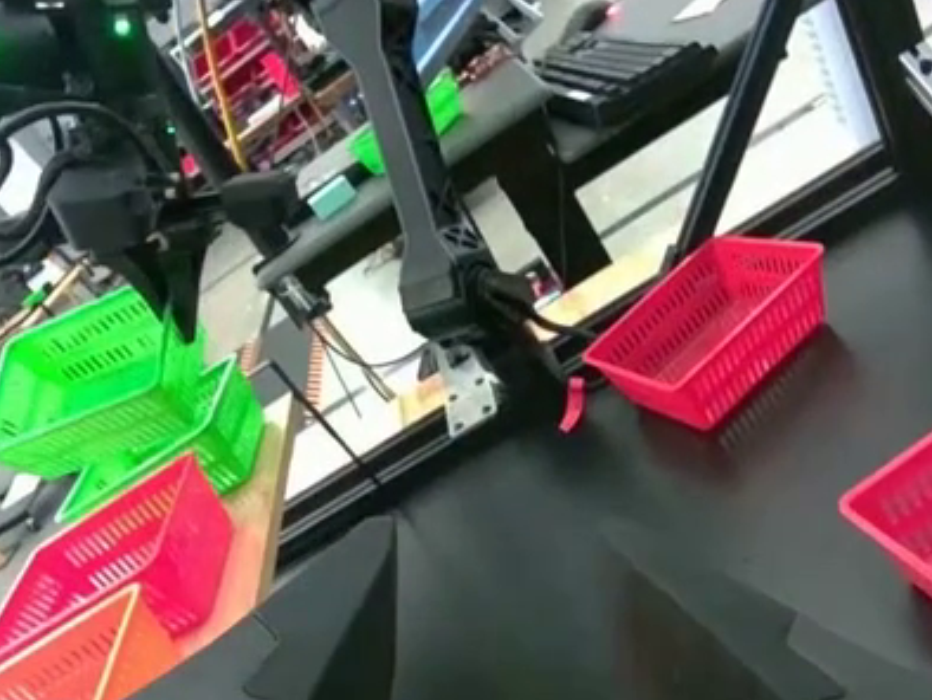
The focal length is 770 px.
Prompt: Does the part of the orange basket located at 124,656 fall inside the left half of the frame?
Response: Yes

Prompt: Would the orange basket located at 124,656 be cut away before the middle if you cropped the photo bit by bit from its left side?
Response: Yes

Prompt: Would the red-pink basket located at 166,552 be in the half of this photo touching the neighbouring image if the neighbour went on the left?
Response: Yes

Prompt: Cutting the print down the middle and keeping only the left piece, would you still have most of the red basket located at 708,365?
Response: No

